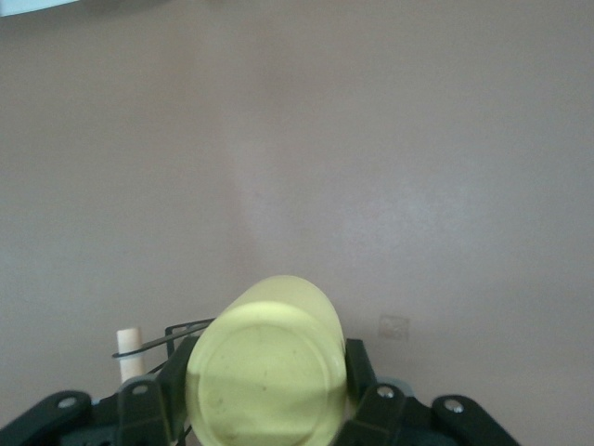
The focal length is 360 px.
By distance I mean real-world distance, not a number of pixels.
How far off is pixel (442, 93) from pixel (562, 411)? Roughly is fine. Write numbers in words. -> Three hundred thirty-one millimetres.
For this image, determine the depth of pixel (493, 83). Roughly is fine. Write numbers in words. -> Three hundred seventy-eight millimetres.
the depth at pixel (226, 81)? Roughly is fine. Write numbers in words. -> Four hundred thirty-one millimetres.
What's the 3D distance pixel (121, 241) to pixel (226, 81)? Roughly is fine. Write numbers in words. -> Two hundred twenty-nine millimetres.
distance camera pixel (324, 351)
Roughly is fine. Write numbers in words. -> One hundred twenty-four millimetres.
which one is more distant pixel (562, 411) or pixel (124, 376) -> Pixel (562, 411).
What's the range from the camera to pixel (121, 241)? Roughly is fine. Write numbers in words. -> Four hundred twenty-six millimetres.
